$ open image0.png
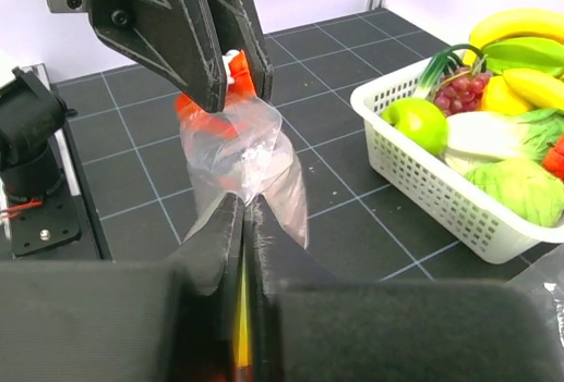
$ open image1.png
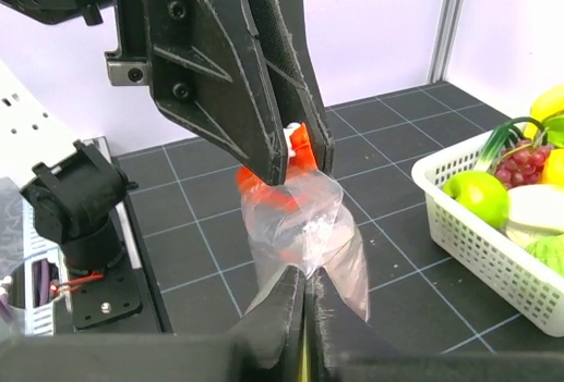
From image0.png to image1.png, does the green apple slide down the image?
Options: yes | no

yes

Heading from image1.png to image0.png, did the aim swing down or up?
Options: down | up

down

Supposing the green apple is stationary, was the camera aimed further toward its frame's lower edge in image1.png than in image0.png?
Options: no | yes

no

